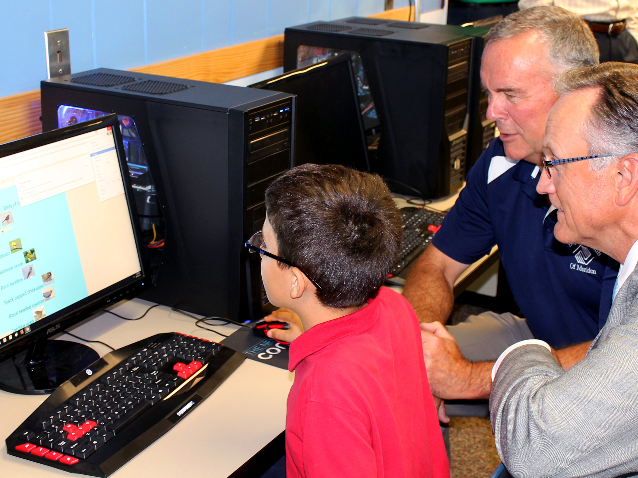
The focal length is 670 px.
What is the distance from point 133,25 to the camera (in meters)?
1.70

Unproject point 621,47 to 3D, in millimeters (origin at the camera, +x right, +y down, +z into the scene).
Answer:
(1443, -915, 3237)

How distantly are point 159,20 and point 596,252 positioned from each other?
1229 mm

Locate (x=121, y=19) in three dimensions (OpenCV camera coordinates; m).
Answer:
(-0.49, -0.55, 1.67)

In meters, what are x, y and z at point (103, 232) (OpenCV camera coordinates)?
(-0.42, -0.01, 1.31)

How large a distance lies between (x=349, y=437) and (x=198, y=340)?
0.50 m

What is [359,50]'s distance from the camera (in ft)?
6.89

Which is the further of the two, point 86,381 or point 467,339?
point 467,339

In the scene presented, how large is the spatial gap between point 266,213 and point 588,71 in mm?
596

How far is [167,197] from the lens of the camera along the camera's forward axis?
1.42m

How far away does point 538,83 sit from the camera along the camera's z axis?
154cm

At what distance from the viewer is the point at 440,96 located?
6.58ft

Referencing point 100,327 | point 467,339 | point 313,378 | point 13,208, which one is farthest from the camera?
point 467,339

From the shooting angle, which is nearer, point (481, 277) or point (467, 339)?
point (467, 339)

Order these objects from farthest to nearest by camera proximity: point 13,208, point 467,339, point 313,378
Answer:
1. point 467,339
2. point 13,208
3. point 313,378

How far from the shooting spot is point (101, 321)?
56.4 inches

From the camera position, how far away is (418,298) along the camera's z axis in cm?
161

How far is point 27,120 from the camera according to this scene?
1510mm

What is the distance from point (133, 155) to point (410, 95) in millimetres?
930

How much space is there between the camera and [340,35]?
6.94 ft

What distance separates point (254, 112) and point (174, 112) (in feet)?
0.56

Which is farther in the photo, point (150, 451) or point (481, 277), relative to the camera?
point (481, 277)

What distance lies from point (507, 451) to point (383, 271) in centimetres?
32
